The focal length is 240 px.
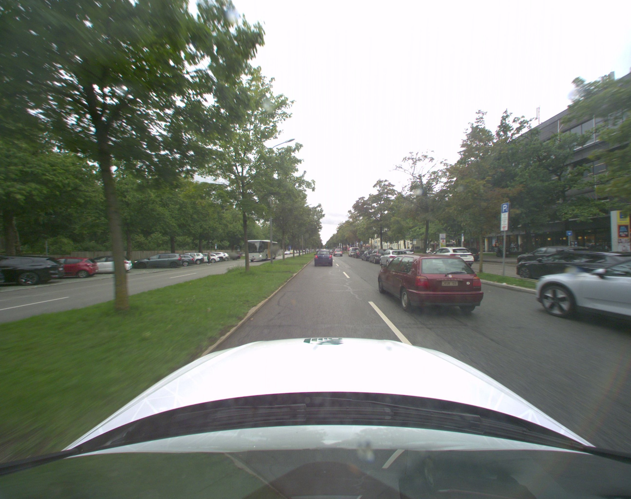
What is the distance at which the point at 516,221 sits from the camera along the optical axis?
27.0 m

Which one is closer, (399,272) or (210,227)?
(399,272)

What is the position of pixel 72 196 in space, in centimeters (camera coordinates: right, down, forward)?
(-1958, -407, 1870)

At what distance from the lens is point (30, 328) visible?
4.43 m

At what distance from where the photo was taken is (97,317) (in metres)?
4.57

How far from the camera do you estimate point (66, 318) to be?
4.80 m

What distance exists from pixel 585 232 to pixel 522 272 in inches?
1213

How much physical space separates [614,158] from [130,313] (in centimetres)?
1223

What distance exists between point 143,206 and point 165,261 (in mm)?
6275

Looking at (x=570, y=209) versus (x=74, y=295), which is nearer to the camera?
(x=74, y=295)

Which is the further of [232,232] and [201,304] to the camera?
[232,232]

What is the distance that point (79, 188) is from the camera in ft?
56.9

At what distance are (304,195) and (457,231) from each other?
29350 millimetres

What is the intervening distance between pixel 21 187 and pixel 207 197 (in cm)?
1298

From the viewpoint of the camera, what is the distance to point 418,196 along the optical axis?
62.6 ft

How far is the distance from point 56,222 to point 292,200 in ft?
138

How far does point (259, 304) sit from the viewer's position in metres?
6.42

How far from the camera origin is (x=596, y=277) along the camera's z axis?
4.68 meters

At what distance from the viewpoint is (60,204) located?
60.4 ft

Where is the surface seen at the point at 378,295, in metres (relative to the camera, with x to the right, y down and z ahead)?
(1.90, 1.52, 7.64)

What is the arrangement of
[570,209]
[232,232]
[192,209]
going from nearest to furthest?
[570,209]
[192,209]
[232,232]

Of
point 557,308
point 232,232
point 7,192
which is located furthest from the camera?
point 232,232

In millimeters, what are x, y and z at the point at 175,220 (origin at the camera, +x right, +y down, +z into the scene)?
(-18491, -3480, 30224)
